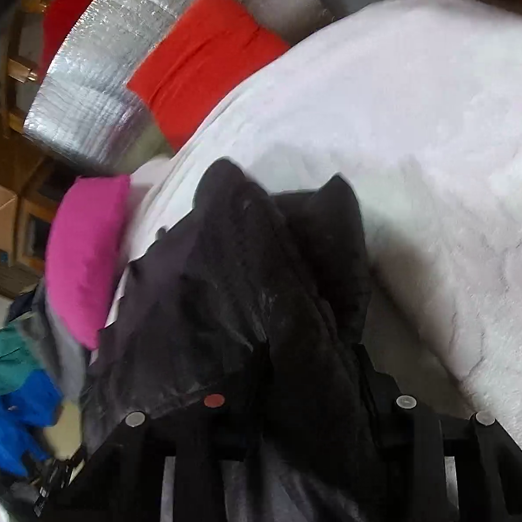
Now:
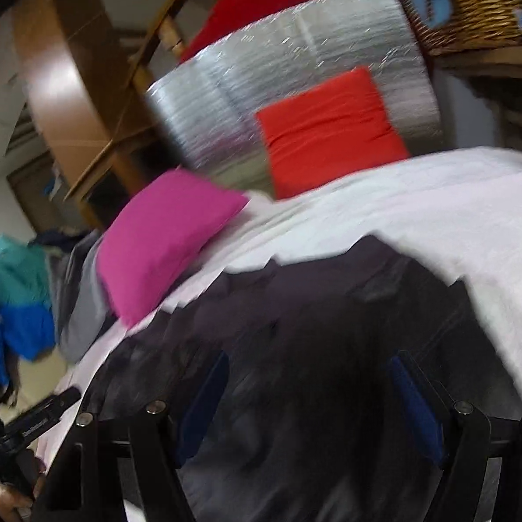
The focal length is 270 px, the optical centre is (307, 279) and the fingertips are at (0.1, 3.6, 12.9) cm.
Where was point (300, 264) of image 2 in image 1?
[178, 224]
